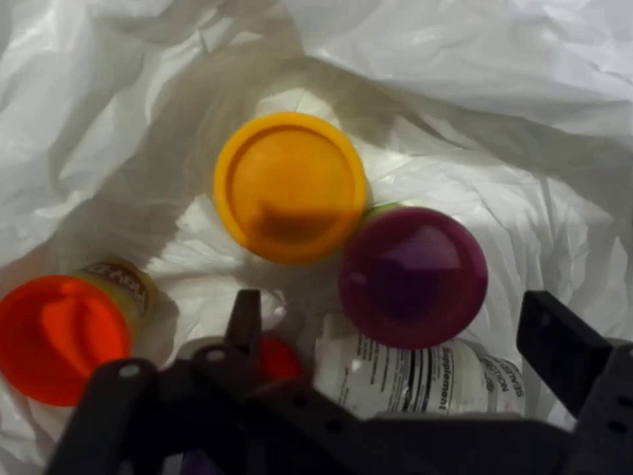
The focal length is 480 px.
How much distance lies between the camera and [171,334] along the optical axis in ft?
0.750

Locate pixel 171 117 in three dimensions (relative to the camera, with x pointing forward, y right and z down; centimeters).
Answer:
(20.0, -6.0, -5.0)

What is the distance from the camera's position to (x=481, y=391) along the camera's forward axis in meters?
0.192

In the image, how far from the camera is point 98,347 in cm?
17.8

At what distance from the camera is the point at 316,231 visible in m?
0.161

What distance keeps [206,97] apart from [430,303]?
11.9 centimetres

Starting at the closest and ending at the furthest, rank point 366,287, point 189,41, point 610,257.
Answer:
1. point 189,41
2. point 366,287
3. point 610,257

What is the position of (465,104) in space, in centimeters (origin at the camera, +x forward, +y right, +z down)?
(13.3, 4.0, -3.6)

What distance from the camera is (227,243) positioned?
0.717ft

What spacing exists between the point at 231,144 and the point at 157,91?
0.090 ft

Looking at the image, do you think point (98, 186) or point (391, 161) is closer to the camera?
point (98, 186)

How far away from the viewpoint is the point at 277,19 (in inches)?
5.67

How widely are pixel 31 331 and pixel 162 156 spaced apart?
0.281 ft

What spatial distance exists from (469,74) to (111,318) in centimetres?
14.3

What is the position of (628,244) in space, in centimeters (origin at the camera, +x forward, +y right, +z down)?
(19.7, 12.4, 0.3)

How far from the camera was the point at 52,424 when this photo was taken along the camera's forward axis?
175mm

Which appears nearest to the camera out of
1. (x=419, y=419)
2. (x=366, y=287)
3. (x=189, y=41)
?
(x=419, y=419)

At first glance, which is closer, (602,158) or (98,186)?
(98,186)

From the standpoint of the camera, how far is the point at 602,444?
0.080 m

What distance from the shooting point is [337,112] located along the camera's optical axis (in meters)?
0.204

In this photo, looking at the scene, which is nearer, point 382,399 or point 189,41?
point 189,41

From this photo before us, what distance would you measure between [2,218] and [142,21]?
66 mm

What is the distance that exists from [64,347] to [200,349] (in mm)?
95
